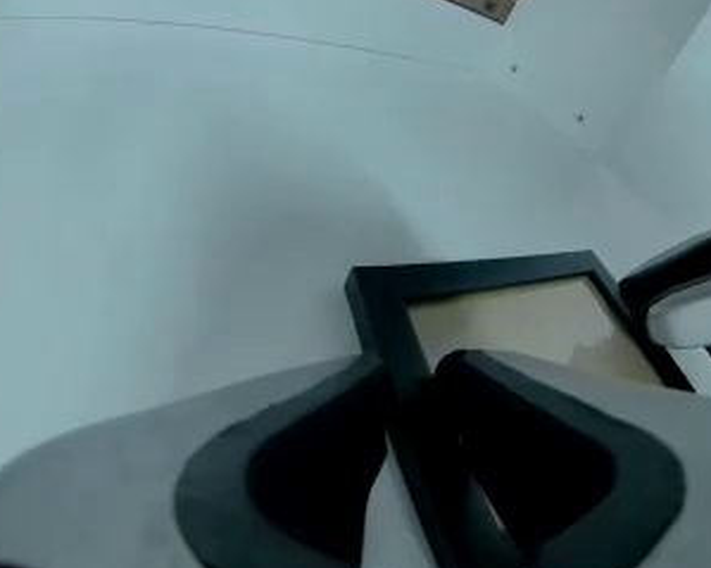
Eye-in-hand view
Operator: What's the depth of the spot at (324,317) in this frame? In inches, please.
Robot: around 5.7 inches
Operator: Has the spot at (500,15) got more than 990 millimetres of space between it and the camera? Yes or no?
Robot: no
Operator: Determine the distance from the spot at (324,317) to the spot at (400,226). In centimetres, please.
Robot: around 7.1 centimetres
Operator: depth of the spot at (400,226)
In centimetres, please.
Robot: around 18.8 centimetres
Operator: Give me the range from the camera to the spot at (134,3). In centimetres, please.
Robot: around 20.0 centimetres
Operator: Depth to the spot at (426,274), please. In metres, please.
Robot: around 0.142 metres
